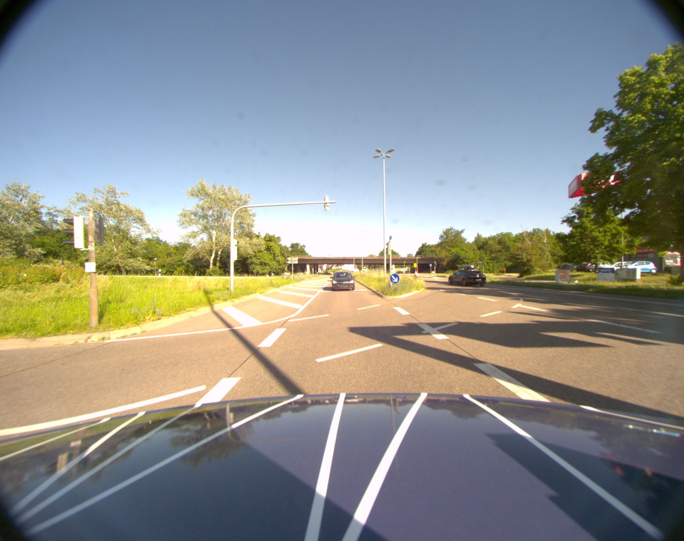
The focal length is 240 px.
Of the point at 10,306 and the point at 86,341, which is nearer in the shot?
the point at 86,341

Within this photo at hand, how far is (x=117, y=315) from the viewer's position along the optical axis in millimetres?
7265

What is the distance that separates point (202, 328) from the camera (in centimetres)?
739

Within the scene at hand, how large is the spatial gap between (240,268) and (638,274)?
69.7 metres

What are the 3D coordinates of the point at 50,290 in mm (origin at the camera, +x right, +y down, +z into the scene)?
(-14860, 883, 12175)

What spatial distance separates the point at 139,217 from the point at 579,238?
59.5 m

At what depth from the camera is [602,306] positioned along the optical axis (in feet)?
34.7

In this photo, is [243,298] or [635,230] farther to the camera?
[635,230]

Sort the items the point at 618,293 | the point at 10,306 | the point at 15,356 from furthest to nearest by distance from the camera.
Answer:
1. the point at 618,293
2. the point at 10,306
3. the point at 15,356

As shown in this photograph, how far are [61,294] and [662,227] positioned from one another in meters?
35.7

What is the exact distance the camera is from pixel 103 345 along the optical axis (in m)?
5.76

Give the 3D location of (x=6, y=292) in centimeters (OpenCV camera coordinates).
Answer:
(-1577, 92, 1124)

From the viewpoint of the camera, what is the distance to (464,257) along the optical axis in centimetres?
7952

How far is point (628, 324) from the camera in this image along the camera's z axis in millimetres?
6888

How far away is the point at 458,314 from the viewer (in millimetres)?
8376

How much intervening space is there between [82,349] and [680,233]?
30.5 m

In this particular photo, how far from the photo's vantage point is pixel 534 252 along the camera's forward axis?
38.0 metres

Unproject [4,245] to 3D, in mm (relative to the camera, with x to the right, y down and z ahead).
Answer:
(-36112, -2901, 25595)

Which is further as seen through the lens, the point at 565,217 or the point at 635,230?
the point at 565,217

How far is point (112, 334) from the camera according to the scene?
20.7 feet

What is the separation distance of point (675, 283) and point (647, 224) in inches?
181

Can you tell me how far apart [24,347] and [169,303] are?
4.90 metres

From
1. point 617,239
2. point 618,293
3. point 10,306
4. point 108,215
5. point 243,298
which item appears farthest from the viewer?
point 108,215
